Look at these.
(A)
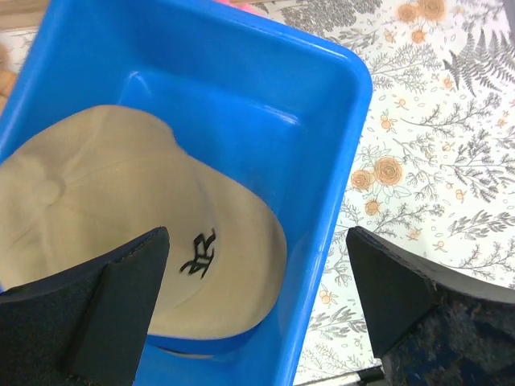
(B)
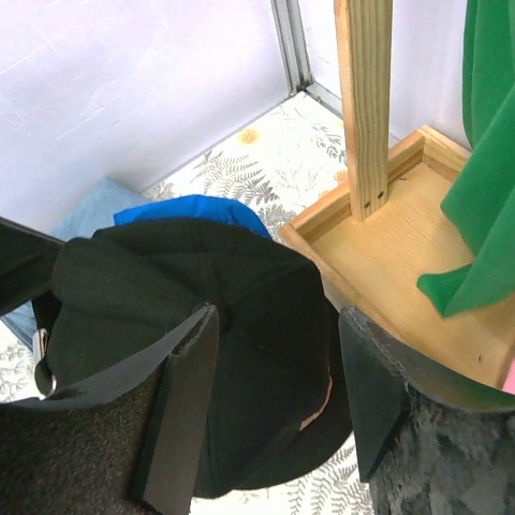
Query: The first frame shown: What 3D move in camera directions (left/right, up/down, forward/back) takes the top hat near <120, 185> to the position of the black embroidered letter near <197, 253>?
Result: Right: 41 mm / down: 52 mm / forward: 45 mm.
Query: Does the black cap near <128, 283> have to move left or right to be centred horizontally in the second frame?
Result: Right.
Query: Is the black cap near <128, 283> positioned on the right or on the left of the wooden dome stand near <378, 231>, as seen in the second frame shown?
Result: Left.
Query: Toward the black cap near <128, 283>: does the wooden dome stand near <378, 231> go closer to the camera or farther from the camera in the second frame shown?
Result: Closer.
